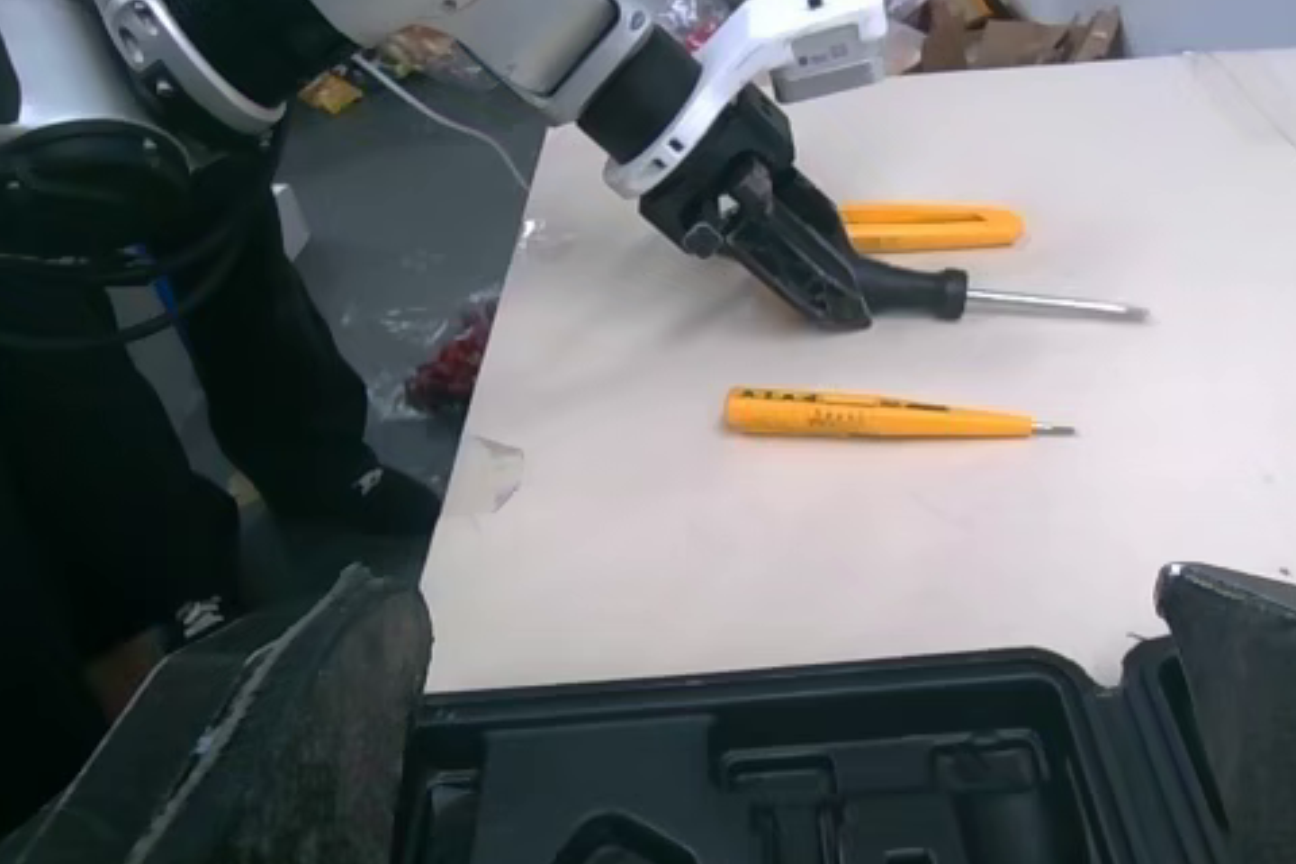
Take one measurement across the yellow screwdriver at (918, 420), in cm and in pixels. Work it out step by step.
True size ≈ 12.3 cm
Edges: (724, 409), (1072, 429)
Size in the image = √((1072 − 724)² + (429 − 409)²) = 349 px
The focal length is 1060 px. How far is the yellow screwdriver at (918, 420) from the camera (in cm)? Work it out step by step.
Depth = focal length × true size ÷ size in the image = 1060 × 12.3 ÷ 349 = 37.4 cm
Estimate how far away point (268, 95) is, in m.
0.350
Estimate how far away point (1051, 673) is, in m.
0.269
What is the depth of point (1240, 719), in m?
0.086
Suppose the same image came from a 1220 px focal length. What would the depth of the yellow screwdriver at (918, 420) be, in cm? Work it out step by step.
Depth = focal length × true size ÷ size in the image = 1220 × 12.3 ÷ 349 = 43.0 cm
